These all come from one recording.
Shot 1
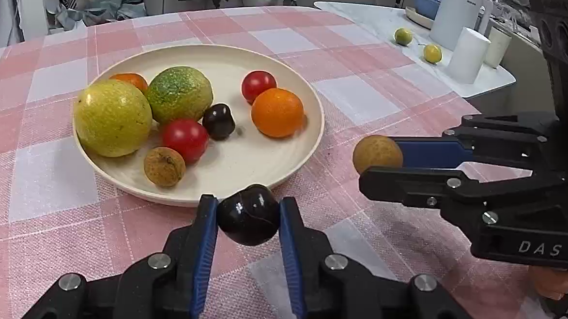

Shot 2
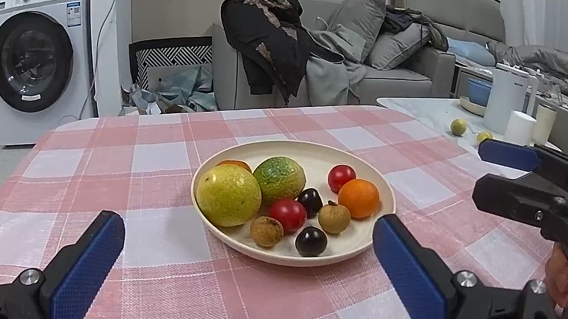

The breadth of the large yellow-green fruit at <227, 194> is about 5 cm.
